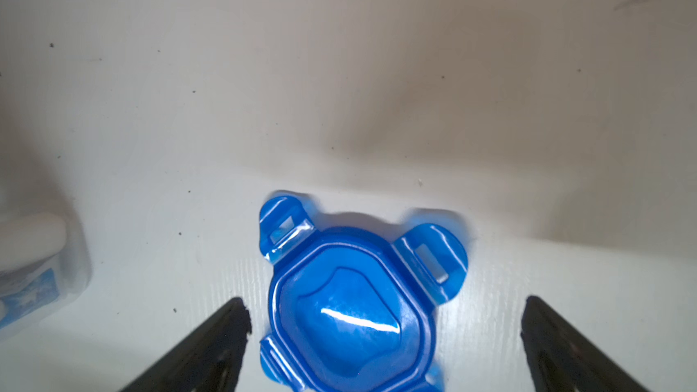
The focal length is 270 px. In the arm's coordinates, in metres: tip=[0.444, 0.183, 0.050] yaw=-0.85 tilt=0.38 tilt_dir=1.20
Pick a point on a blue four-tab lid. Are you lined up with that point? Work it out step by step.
Blue four-tab lid: at (358, 289)
Spot straight below the gripper: (394, 265)
Offset right in the picture: about -0.018 m
Offset up in the picture: about -0.014 m
Picture right, in the arm's axes = (cos(yaw), sin(yaw)) = (cos(-0.85), sin(-0.85)) = (0.660, -0.751)
Picture up, in the arm's axes = (-sin(yaw), cos(yaw)) = (0.751, 0.660)
Move = offset right * picture right + offset up * picture up = -0.018 * (0.660, -0.751) + (-0.014) * (0.751, 0.660) = (-0.022, 0.004) m
New position = tip + move = (0.444, 0.183) + (-0.022, 0.004) = (0.422, 0.187) m
Length of the move = sqrt((-0.022)^2 + 0.004^2) = 0.022 m
Lined up (within 0.02 m)? 0.022 >= 0.02, so no
